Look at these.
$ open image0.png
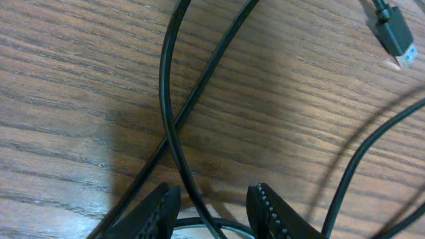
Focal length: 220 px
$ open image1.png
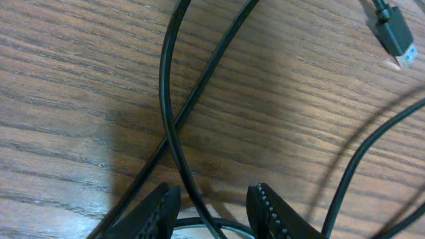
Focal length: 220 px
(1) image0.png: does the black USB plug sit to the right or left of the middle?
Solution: right
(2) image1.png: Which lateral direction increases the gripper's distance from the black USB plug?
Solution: left
